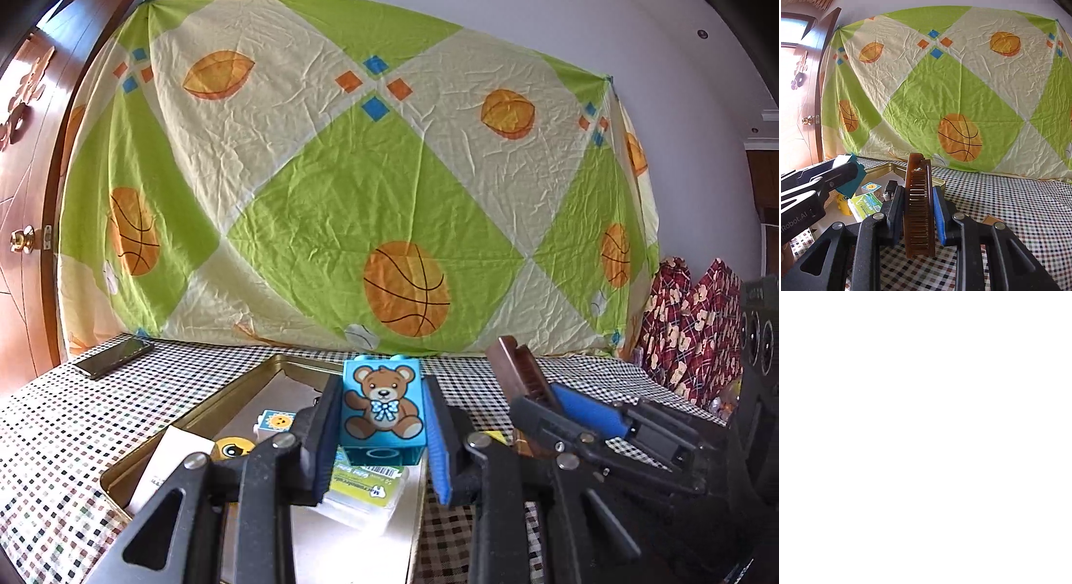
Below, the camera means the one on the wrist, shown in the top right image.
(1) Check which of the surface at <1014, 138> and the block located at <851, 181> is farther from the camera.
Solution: the surface at <1014, 138>
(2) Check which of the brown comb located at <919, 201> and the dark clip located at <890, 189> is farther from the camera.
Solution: the dark clip
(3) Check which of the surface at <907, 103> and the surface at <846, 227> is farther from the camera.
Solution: the surface at <907, 103>
